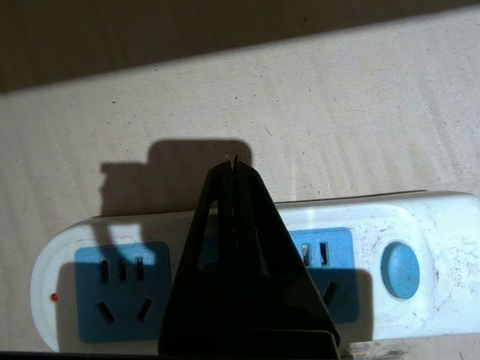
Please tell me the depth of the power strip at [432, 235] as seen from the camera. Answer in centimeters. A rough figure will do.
about 12 cm
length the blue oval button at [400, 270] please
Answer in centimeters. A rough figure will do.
about 2 cm
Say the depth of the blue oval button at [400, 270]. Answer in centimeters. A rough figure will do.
about 12 cm
